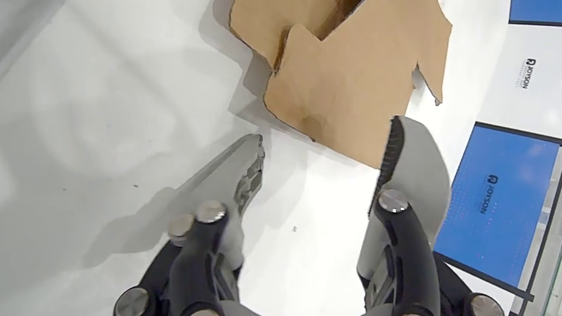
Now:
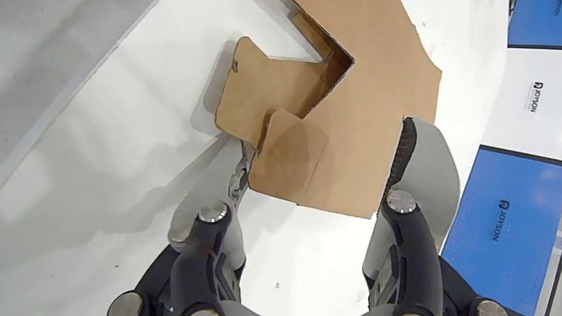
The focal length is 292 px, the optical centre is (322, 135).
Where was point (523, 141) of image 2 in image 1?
[513, 118]
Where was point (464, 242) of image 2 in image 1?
[454, 216]
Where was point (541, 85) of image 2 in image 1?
[533, 62]
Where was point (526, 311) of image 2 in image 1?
[510, 280]
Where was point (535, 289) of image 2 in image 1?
[519, 261]
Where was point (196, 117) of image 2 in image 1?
[205, 24]
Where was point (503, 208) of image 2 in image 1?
[492, 183]
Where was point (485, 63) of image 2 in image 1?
[489, 28]
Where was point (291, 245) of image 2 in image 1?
[304, 192]
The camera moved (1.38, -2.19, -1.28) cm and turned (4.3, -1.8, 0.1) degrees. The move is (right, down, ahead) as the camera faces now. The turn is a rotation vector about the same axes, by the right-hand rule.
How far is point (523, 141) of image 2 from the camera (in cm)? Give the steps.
In image 1: (513, 118)
Lens distortion: too large to triangulate
Depth ≈ 292.1 cm
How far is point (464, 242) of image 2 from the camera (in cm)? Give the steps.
In image 1: (454, 216)
Lens distortion: too large to triangulate
Depth ≈ 282.7 cm
